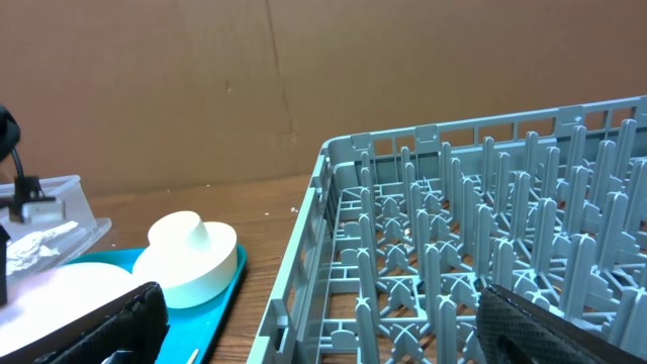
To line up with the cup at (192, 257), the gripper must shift left.
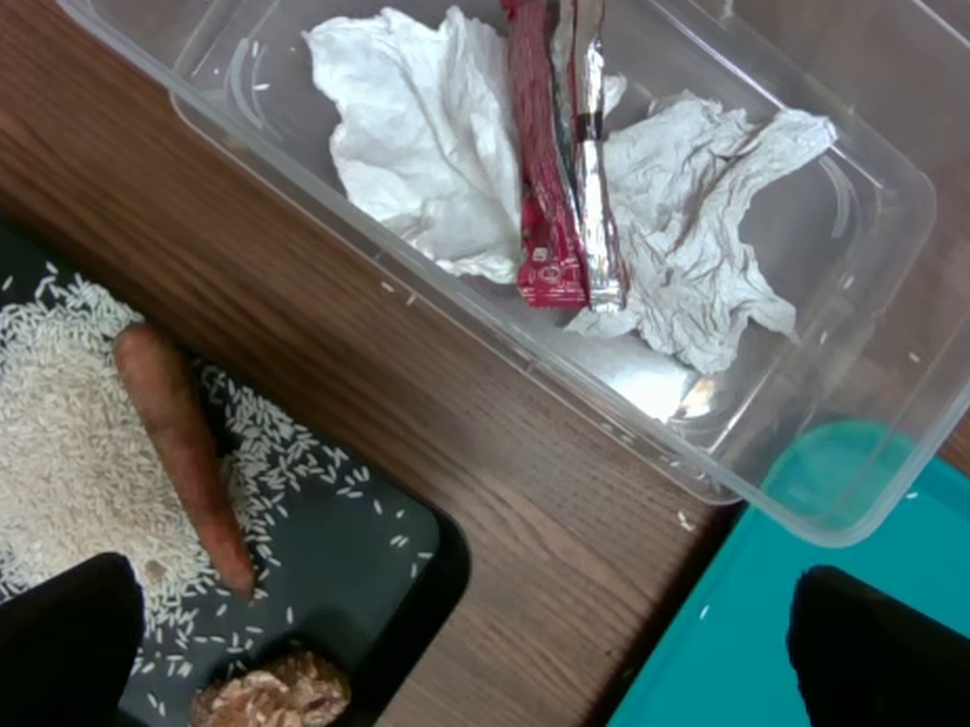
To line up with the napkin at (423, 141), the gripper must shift left.
